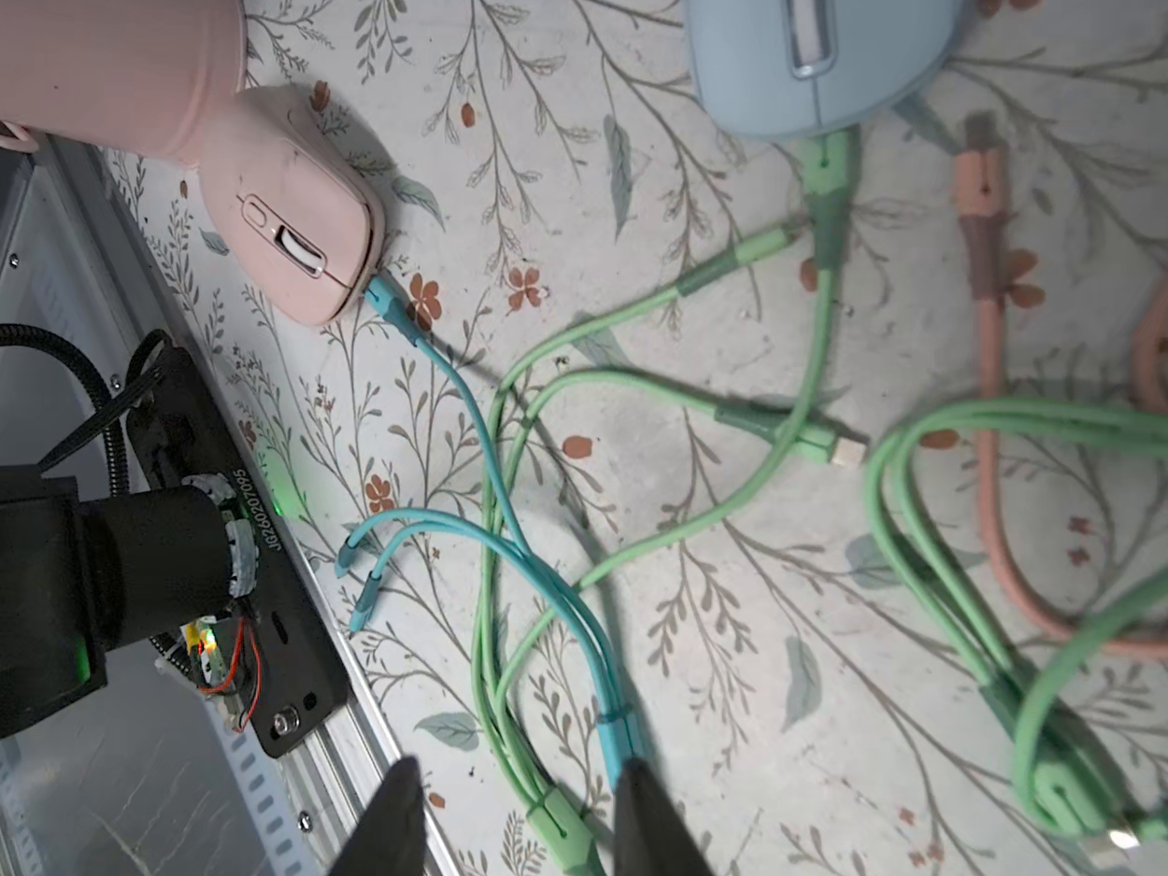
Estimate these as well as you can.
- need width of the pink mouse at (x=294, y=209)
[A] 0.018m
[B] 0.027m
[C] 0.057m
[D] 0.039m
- [C] 0.057m
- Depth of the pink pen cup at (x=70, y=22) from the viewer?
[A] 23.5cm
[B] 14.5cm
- [A] 23.5cm
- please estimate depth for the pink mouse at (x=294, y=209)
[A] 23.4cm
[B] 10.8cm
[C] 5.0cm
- [A] 23.4cm
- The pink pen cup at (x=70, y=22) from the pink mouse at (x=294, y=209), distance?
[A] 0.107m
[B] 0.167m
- [A] 0.107m
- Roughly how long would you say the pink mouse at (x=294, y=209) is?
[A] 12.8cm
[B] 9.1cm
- [B] 9.1cm
